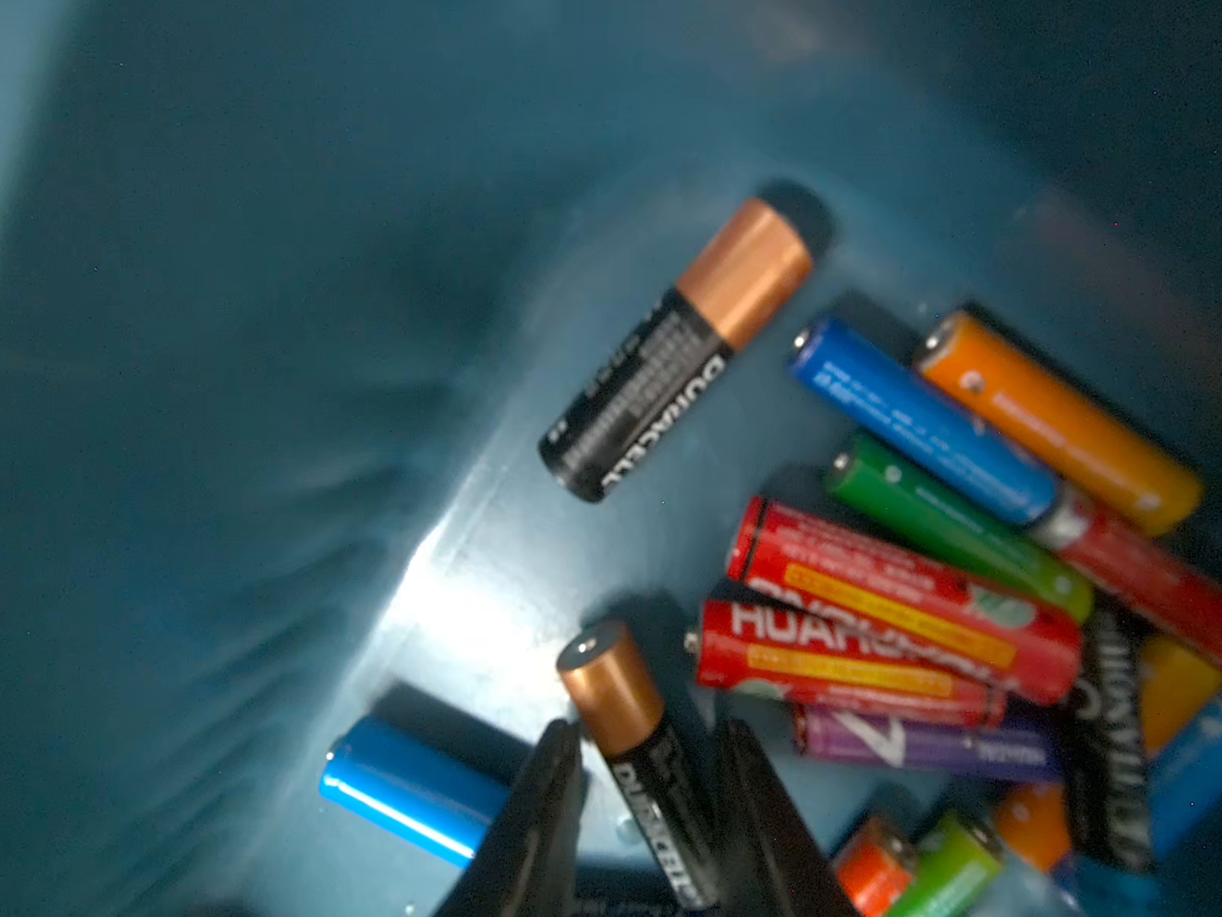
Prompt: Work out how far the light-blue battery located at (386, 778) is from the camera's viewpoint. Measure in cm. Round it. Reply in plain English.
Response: The camera sees the light-blue battery located at (386, 778) at a depth of 10 cm.

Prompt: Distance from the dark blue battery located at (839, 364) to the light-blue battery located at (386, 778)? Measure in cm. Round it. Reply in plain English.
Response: The vector from the light-blue battery located at (386, 778) to the dark blue battery located at (839, 364) has a length of 11 cm.

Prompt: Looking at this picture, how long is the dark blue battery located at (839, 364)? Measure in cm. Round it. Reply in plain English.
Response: The true length of the dark blue battery located at (839, 364), not its pixel size, is 4 cm.

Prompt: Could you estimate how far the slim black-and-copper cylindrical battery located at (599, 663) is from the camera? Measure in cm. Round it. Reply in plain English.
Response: The camera sees the slim black-and-copper cylindrical battery located at (599, 663) at a depth of 8 cm.

